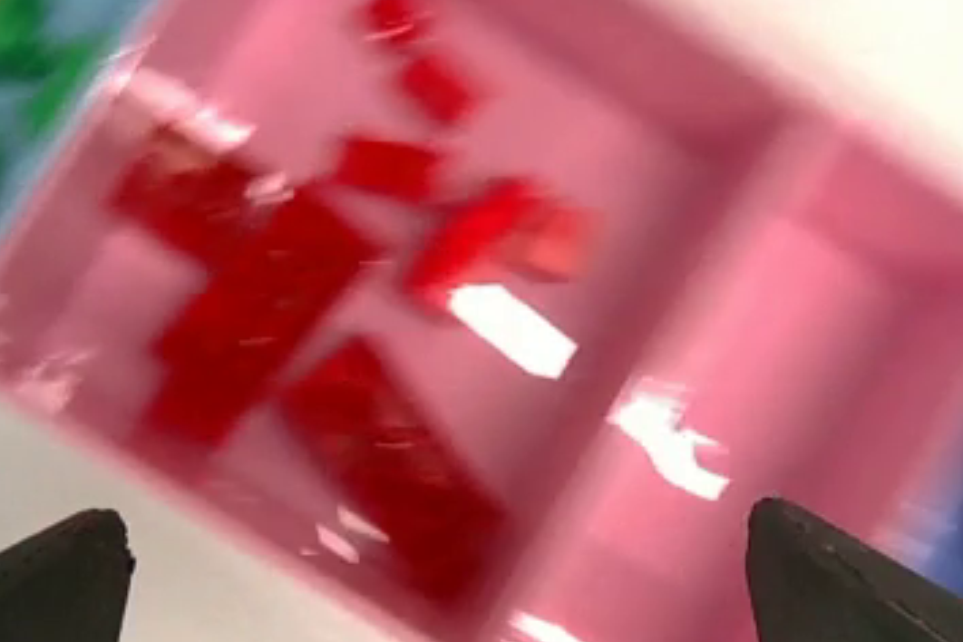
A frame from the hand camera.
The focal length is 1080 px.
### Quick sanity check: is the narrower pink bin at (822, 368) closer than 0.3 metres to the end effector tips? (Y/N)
Y

